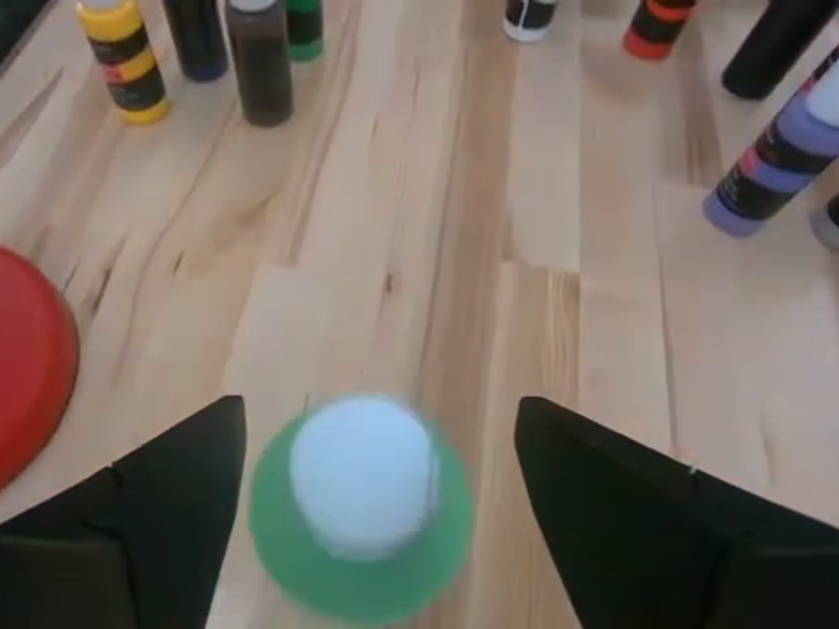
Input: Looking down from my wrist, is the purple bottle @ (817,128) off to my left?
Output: No
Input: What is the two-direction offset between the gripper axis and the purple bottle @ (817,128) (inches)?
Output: You'd move 8.3 in right and 2.0 in up.
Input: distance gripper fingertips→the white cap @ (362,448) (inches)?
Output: It measures 0.4 in.
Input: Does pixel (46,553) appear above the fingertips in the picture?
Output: No.
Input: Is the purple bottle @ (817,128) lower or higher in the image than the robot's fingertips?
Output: The purple bottle @ (817,128) is higher in the image.
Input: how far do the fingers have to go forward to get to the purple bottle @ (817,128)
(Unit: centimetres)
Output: About 18.0 cm along the axis.
